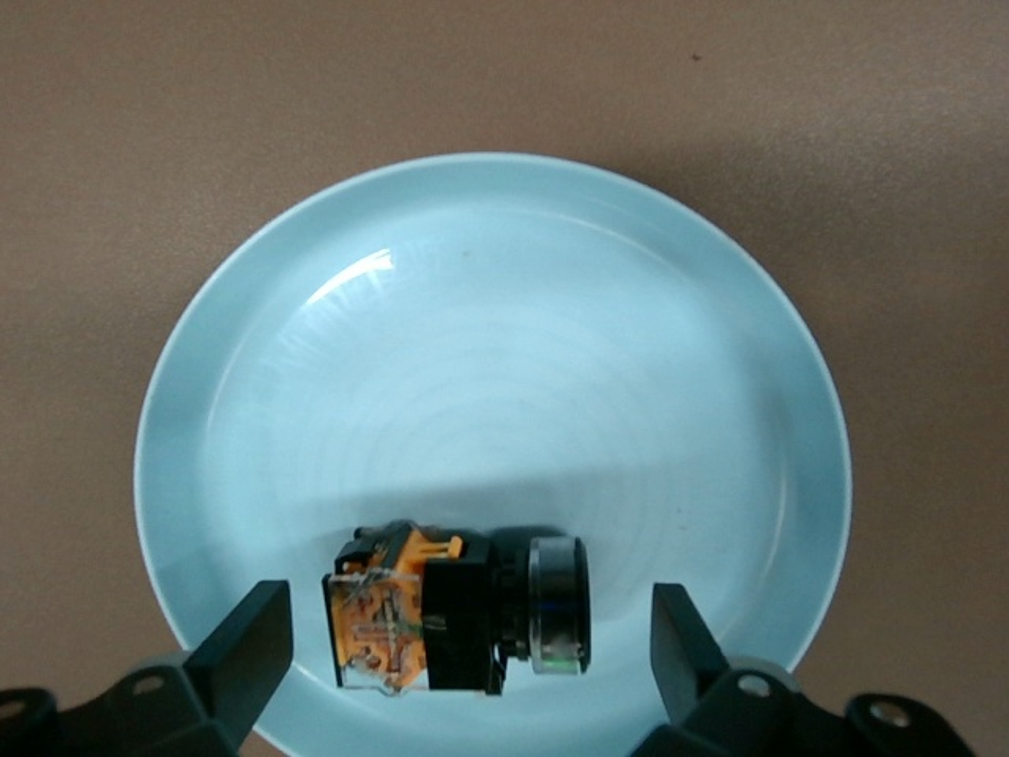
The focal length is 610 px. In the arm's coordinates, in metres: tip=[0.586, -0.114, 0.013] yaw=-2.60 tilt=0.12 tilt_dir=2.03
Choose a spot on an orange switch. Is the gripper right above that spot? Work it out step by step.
Orange switch: at (457, 611)
Going straight down, the gripper lands at: (471, 616)
Error right in the image ≈ -0.002 m
Error up in the image ≈ 0.010 m
Image right, in the arm's axes = (cos(yaw), sin(yaw)) = (cos(-2.60), sin(-2.60)) = (-0.857, -0.516)
Image up, in the arm's axes = (-sin(yaw), cos(yaw)) = (0.516, -0.857)
Move = error right × image right + error up × image up = -0.002 × (-0.857, -0.516) + 0.010 × (0.516, -0.857) = (0.007, -0.008) m
Target = tip + move = (0.586, -0.114) + (0.007, -0.008) = (0.593, -0.122) m
Distance to move = √(0.007² + (-0.008)²) = 0.011 m
Lined up (within 0.02 m)? 0.011 < 0.02, so yes
